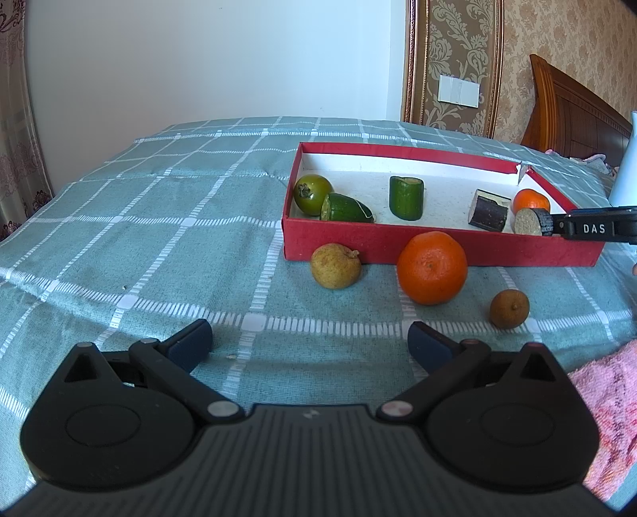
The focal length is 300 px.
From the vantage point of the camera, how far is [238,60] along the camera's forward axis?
2.321 ft

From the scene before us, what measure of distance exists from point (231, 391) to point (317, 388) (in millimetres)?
40

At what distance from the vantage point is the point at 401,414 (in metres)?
0.059

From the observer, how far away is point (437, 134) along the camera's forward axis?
56.4 cm

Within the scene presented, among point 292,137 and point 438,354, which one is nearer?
point 438,354

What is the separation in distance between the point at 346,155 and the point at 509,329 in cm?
26.0

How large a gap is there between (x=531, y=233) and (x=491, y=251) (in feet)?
0.224

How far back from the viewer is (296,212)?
0.798ft

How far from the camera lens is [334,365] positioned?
0.139 meters

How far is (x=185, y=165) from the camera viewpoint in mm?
366

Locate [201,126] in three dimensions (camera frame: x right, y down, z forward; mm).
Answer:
(-247, -283, 596)

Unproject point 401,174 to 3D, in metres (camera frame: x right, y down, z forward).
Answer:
(0.109, -0.093, 0.338)

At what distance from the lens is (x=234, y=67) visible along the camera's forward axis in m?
0.718

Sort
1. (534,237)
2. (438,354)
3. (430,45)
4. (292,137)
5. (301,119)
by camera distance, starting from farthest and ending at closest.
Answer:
(430,45) → (301,119) → (292,137) → (534,237) → (438,354)

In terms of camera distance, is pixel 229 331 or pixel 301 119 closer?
pixel 229 331

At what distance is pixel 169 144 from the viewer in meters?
0.469

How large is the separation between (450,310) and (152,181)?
351 mm

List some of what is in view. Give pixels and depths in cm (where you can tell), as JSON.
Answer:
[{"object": "yellow-brown fruit", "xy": [336, 265], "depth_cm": 17.1}, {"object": "pink towel", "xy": [605, 413]}, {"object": "tray", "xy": [358, 243], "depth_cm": 18.9}, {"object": "green fruit", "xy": [312, 193], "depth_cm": 23.2}, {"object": "small brown fruit", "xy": [509, 308], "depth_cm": 14.2}]
